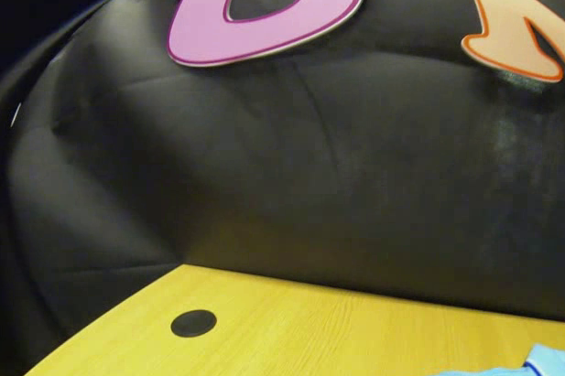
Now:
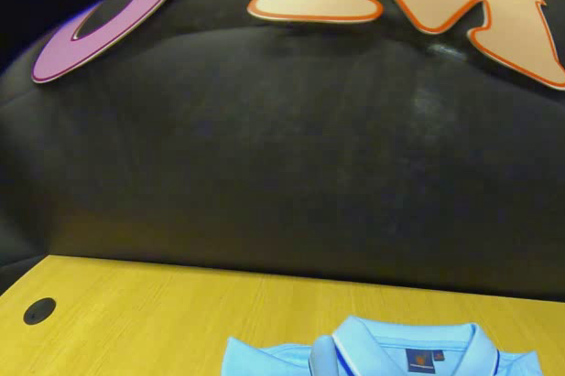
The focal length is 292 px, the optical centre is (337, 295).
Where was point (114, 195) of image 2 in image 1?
[300, 209]
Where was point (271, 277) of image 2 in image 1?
[455, 308]
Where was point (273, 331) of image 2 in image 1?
[480, 357]
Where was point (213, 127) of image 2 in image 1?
[432, 159]
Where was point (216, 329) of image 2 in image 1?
[428, 354]
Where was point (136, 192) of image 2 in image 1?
[332, 210]
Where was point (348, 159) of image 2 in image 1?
[539, 206]
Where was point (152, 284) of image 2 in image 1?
[335, 307]
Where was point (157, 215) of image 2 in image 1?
[352, 237]
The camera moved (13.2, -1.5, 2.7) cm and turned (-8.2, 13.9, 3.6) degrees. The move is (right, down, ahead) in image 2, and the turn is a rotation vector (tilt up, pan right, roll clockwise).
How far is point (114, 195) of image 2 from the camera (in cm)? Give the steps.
Same point in image 1: (300, 209)
Lens distortion: too large to triangulate
Depth by eye ≈ 23.8 cm
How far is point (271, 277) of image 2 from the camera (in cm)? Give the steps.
Same point in image 1: (455, 308)
Lens distortion: too large to triangulate
Depth by eye ≈ 32.8 cm
